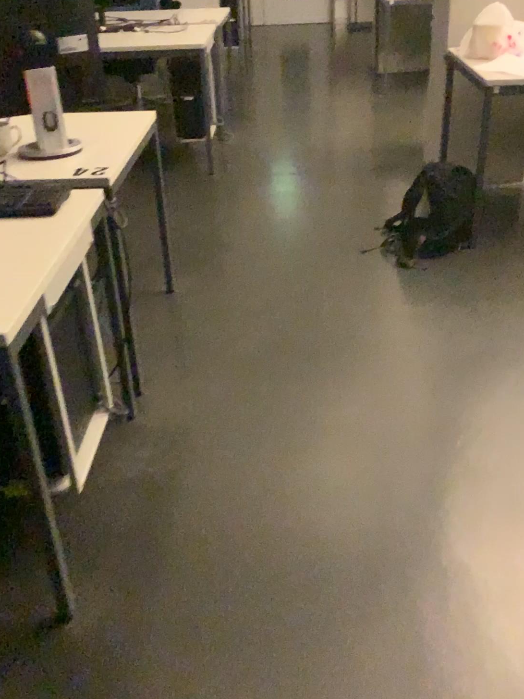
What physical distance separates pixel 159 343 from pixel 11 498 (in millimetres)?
931

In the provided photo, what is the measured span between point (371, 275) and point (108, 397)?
4.47 ft

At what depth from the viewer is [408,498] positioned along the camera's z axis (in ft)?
6.61

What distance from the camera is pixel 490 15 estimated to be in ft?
11.7

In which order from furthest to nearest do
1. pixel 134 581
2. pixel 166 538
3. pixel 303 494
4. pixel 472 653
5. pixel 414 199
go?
pixel 414 199
pixel 303 494
pixel 166 538
pixel 134 581
pixel 472 653

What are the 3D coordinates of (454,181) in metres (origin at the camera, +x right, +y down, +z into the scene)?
(0.84, -0.73, 3.27)

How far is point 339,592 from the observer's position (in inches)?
69.1

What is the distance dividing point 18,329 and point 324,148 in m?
3.81

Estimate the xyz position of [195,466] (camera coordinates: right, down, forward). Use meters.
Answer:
(-0.19, 0.33, 2.18)

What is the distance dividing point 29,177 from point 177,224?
5.66 ft

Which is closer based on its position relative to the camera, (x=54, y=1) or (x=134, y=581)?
(x=134, y=581)

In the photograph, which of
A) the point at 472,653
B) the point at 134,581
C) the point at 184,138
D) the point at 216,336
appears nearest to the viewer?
the point at 472,653

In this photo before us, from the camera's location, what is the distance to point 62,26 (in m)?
2.24

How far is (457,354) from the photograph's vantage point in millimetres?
2637

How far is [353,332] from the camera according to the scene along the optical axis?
280 centimetres

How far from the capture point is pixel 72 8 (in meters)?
2.25

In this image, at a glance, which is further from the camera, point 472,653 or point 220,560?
point 220,560

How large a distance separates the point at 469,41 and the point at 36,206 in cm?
259

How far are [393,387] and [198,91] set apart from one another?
9.29 feet

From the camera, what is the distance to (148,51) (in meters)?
4.34

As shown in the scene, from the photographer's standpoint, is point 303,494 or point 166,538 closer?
point 166,538

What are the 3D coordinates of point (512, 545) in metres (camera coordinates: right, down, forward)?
(0.61, 0.48, 1.85)

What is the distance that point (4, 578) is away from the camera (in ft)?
6.06
